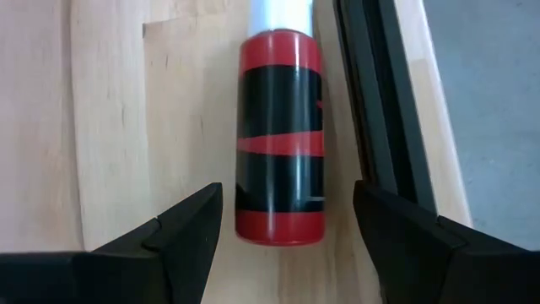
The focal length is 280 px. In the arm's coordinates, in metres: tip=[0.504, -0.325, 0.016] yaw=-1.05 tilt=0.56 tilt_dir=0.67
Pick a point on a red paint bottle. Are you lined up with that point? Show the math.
Red paint bottle: pixel (280, 144)
Going straight down, the gripper lands at: (294, 198)
Error right in the image ≈ -0.005 m
Error up in the image ≈ 0.018 m
Image right, in the arm's axes = (cos(yaw), sin(yaw)) = (cos(-1.05), sin(-1.05)) = (0.498, -0.867)
Image up, in the arm's axes = (-sin(yaw), cos(yaw)) = (0.867, 0.498)
Move = error right × image right + error up × image up = -0.005 × (0.498, -0.867) + 0.018 × (0.867, 0.498) = (0.013, 0.013) m
Goal = tip + move = (0.504, -0.325) + (0.013, 0.013) = (0.517, -0.312) m
Length of the move = √(0.013² + 0.013²) = 0.018 m
Lined up (within 0.02 m)? 0.018 < 0.02, so yes
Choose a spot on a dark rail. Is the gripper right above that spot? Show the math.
Dark rail: pixel (380, 100)
Going straight down, the gripper lands at: (294, 198)
Error right in the image ≈ 0.033 m
Error up in the image ≈ 0.036 m
Image right, in the arm's axes = (cos(yaw), sin(yaw)) = (cos(-1.05), sin(-1.05)) = (0.498, -0.867)
Image up, in the arm's axes = (-sin(yaw), cos(yaw)) = (0.867, 0.498)
Move = error right × image right + error up × image up = 0.033 × (0.498, -0.867) + 0.036 × (0.867, 0.498) = (0.048, -0.011) m
Goal = tip + move = (0.504, -0.325) + (0.048, -0.011) = (0.552, -0.336) m
Length of the move = √(0.048² + (-0.011)²) = 0.049 m
Lined up (within 0.02 m)? 0.049 ≥ 0.02, so no
